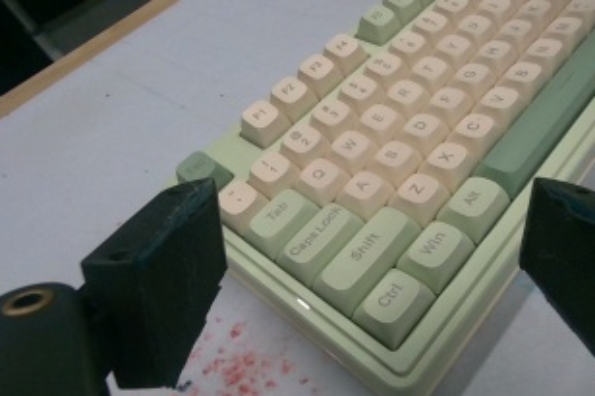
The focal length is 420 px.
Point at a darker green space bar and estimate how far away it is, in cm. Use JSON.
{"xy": [512, 161], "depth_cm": 15.3}
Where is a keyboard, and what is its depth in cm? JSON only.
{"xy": [470, 97], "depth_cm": 17.9}
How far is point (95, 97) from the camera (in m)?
0.32
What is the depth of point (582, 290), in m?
0.09
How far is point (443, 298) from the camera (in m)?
0.14
